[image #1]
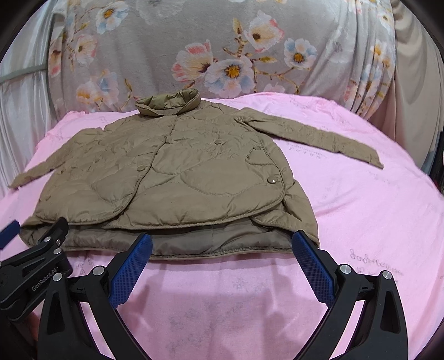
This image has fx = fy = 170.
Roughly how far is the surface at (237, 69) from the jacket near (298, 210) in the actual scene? 27.1 inches.
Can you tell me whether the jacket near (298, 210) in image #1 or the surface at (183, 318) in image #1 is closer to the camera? The surface at (183, 318) in image #1.
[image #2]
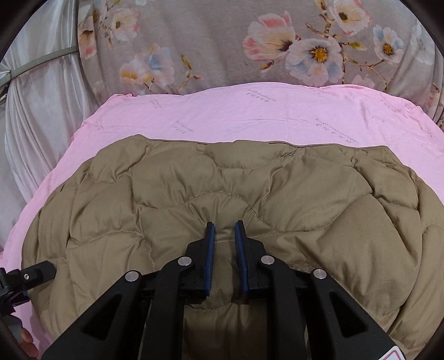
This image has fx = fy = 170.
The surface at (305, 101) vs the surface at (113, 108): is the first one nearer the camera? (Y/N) Y.
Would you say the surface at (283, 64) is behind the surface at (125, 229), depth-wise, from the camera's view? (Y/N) Y.
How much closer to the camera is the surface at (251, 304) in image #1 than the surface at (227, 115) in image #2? 10.8 inches.
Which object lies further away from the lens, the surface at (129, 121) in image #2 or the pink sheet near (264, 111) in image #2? The surface at (129, 121) in image #2.
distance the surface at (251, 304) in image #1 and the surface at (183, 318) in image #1 2.3 inches.
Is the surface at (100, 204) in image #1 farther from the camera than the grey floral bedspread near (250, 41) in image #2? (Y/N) N.
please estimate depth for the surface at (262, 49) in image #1 21.1 inches.
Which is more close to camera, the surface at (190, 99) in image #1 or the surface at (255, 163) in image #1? The surface at (255, 163) in image #1.
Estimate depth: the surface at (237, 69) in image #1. 24.2 inches.
